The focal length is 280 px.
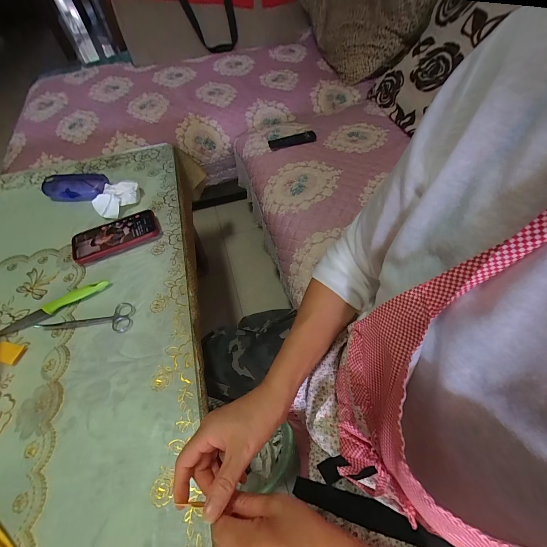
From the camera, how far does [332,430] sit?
409 millimetres

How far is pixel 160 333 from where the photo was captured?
45.3 centimetres

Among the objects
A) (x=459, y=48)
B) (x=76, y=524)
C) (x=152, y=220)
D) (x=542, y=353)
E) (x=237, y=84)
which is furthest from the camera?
(x=237, y=84)

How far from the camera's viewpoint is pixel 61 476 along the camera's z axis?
0.35 m

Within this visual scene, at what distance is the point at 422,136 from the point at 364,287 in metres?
0.18

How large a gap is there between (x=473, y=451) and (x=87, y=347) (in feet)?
1.66

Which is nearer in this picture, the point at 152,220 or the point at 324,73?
the point at 152,220

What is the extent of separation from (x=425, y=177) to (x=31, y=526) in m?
0.55

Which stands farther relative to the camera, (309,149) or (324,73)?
(324,73)

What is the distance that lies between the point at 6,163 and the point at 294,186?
1078 mm

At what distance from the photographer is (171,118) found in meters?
1.06

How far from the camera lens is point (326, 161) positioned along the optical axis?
32.72 inches

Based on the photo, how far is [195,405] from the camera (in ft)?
1.28

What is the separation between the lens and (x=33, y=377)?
1.403 ft

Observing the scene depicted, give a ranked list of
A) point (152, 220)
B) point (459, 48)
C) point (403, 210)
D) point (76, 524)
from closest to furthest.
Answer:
point (403, 210) → point (76, 524) → point (152, 220) → point (459, 48)

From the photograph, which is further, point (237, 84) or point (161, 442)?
point (237, 84)

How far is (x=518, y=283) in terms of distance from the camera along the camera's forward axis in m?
0.16

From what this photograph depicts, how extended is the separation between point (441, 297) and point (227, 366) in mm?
378

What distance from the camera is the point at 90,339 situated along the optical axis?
455 mm

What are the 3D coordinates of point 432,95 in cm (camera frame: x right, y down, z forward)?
(52.1, -58.4, 90.8)

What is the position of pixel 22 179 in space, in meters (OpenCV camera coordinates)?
(-0.655, -0.246, 0.723)

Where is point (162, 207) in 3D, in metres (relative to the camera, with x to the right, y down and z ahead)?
(-0.254, -0.151, 0.633)

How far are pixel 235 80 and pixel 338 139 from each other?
62.3 centimetres
